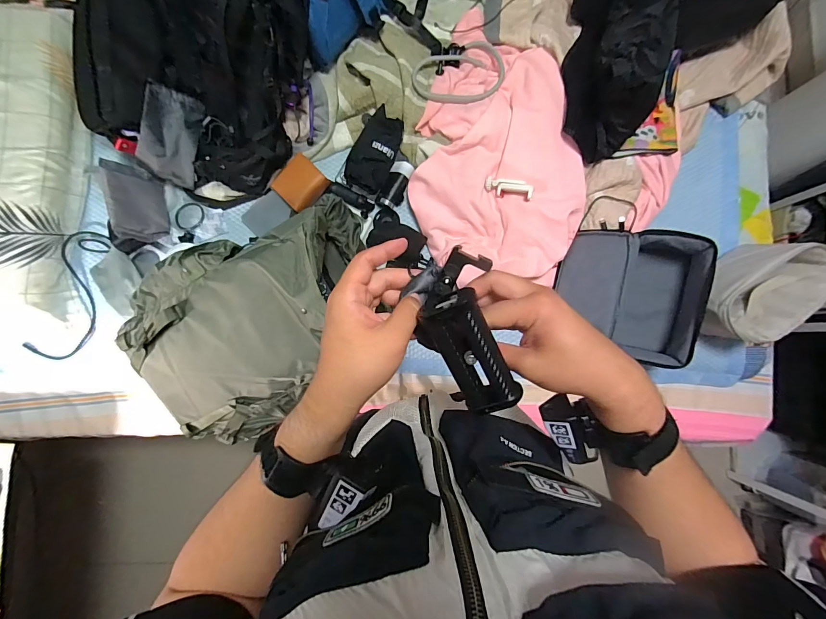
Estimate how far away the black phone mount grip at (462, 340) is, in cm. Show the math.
Endpoints: (456, 246), (497, 411)
Real size ≈ 14.6 cm
Apparent size = sqrt((497 - 456)^2 + (411 - 246)^2) = 170 px
Focal length ≈ 370 px
Depth = focal length * real size / apparent size = 370 * 14.6 / 170 = 31.8 cm
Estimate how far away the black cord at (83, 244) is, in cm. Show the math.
Endpoints: (98, 232), (49, 359)
Real size ≈ 30.5 cm
Apparent size = sqrt((98 - 49)^2 + (359 - 232)^2) = 136 px
Depth = focal length * real size / apparent size = 370 * 30.5 / 136 = 83.0 cm
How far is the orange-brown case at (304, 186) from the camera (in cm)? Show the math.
Endpoints: (283, 168), (316, 200)
Real size ≈ 10.5 cm
Apparent size = sqrt((316 - 283)^2 + (200 - 168)^2) = 46 px
Depth = focal length * real size / apparent size = 370 * 10.5 / 46 = 84.5 cm
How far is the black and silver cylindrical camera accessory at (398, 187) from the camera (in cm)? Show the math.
Endpoints: (407, 161), (387, 206)
Real size ≈ 11.2 cm
Apparent size = sqrt((407 - 387)^2 + (206 - 161)^2) = 49 px
Depth = focal length * real size / apparent size = 370 * 11.2 / 49 = 84.6 cm
